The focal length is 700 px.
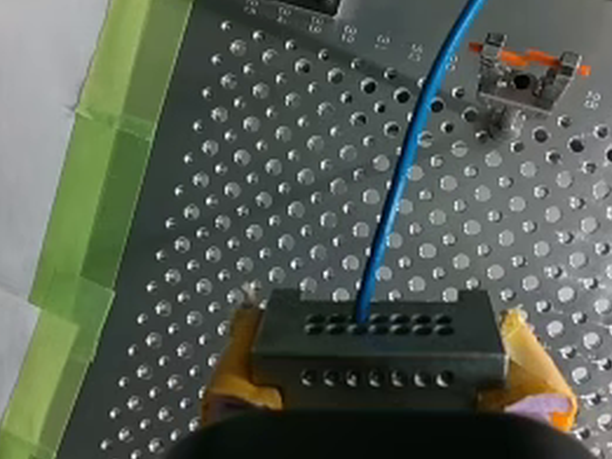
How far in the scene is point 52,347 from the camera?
17.55 inches

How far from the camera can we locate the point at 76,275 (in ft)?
1.449

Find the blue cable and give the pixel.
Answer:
[416, 129]

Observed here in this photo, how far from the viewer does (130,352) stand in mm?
436

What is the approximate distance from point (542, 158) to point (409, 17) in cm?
10.9

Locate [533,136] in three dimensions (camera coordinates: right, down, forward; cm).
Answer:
(12.5, -5.1, 38.0)

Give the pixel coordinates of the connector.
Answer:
(378, 340)

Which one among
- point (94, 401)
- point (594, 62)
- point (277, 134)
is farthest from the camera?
point (94, 401)

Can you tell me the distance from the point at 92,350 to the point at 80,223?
3.02 inches

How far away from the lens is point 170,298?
16.87 inches

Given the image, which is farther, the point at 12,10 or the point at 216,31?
the point at 12,10

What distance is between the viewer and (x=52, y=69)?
44.3 centimetres

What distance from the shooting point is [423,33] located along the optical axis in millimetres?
392

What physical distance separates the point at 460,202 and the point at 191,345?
18.0cm

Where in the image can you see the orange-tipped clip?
(519, 73)

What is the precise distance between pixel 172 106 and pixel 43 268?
0.127m

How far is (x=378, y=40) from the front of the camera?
398 millimetres

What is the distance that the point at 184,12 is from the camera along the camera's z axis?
1.389 ft

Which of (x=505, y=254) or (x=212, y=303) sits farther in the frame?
(x=212, y=303)

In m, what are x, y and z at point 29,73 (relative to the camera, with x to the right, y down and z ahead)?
(-0.166, -0.094, 0.447)
